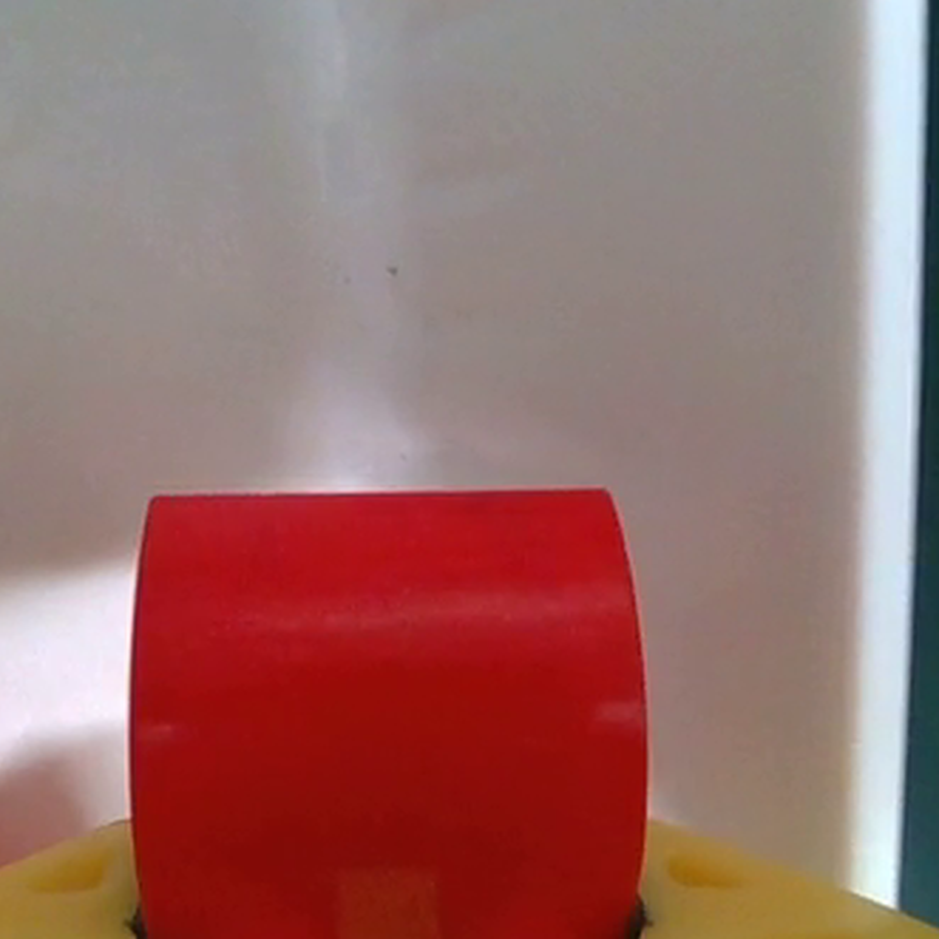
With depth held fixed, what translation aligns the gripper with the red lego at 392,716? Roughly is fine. right by 0 centimetres, up by 3 centimetres
